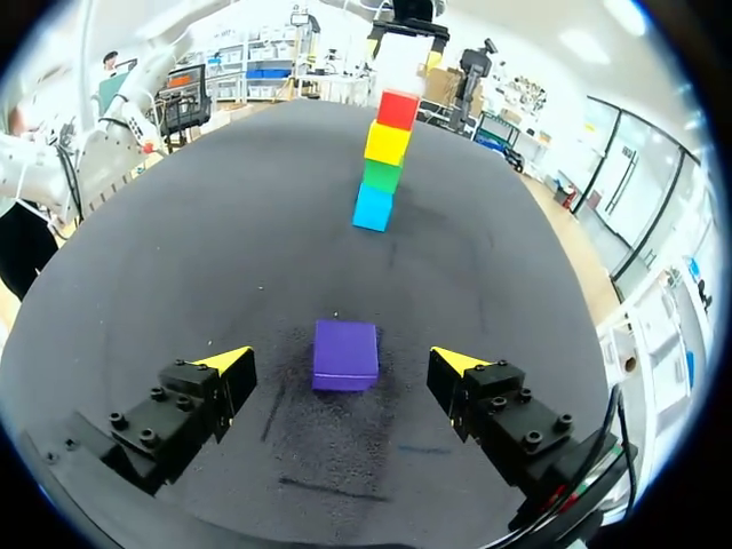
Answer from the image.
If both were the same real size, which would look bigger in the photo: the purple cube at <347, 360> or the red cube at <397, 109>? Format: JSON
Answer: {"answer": "the purple cube"}
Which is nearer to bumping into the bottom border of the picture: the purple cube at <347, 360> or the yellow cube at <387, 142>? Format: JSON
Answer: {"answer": "the purple cube"}
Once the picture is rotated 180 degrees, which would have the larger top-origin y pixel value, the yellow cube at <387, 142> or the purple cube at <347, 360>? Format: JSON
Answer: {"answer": "the yellow cube"}
